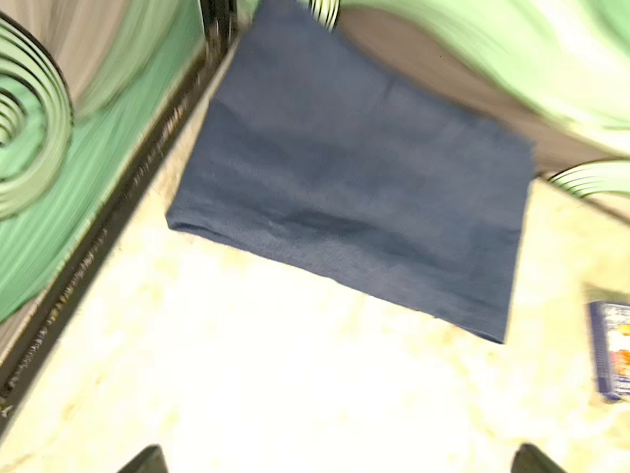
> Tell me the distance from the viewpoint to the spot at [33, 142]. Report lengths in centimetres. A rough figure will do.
That's 28 centimetres.
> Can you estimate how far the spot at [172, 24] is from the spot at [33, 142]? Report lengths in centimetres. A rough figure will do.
Best guess: 18 centimetres.
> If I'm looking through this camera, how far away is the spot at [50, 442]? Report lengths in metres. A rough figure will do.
The camera is 0.28 metres from the spot at [50, 442].
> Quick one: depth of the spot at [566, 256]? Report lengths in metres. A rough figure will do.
The camera is 0.41 metres from the spot at [566, 256].
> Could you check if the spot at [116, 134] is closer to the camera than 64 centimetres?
yes
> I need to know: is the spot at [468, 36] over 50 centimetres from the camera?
no
